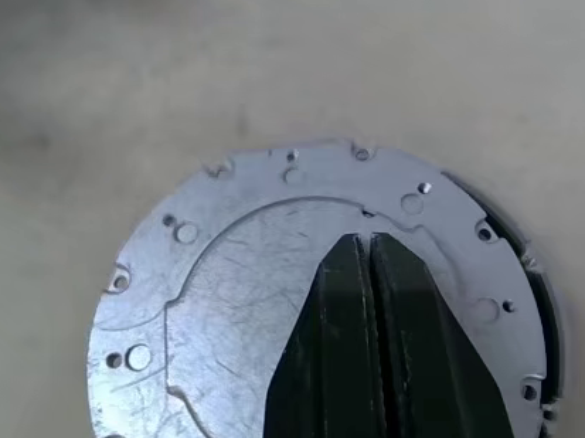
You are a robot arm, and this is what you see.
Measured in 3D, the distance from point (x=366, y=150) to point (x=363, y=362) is 2.3 inches.
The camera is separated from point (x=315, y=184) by 4.5 inches.
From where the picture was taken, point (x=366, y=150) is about 4.6 inches away.
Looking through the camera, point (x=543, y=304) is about 4.8 inches away.
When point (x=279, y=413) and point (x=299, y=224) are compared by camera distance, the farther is point (x=299, y=224).
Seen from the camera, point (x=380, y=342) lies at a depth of 2.9 inches.
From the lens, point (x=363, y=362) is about 2.7 inches away.
